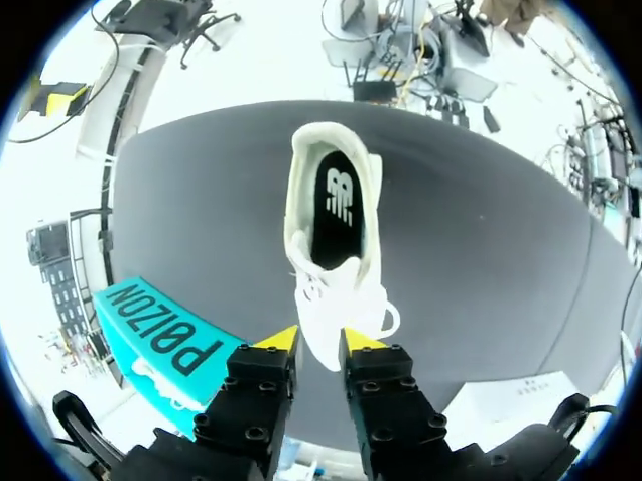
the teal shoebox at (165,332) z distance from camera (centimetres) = 28.1
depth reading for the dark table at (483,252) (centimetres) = 22.2
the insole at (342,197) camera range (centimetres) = 22.0
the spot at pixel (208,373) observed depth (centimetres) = 23.8
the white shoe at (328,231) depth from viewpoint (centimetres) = 23.2
